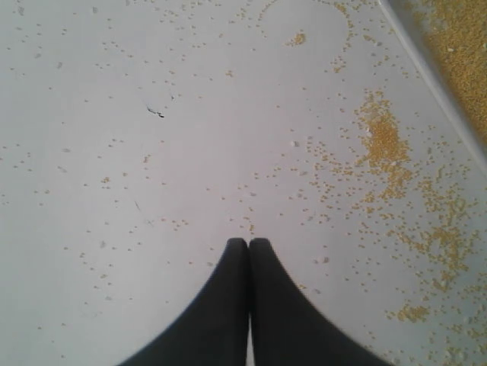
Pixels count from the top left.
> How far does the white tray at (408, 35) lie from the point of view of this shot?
27.9 cm.
